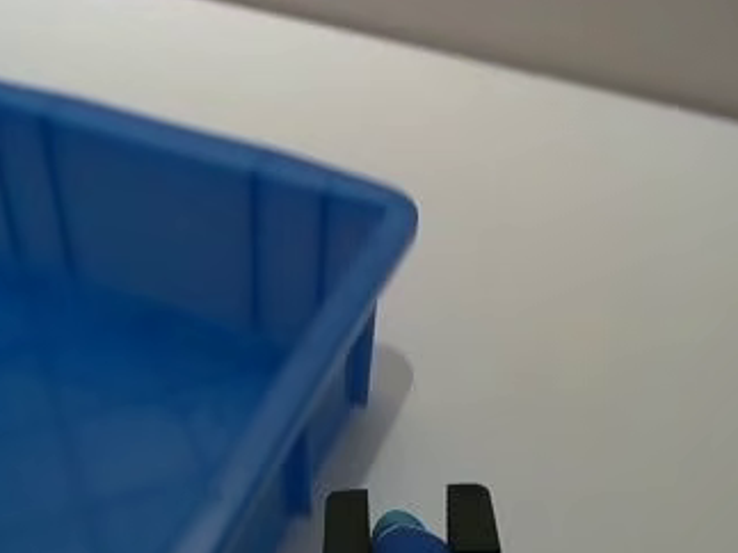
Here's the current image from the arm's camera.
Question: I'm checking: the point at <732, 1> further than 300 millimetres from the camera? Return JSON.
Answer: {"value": true}

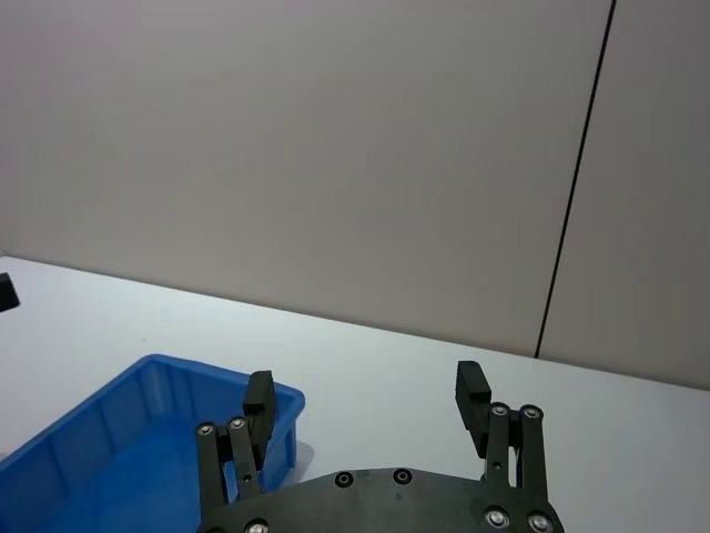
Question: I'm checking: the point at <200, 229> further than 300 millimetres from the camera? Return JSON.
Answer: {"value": true}

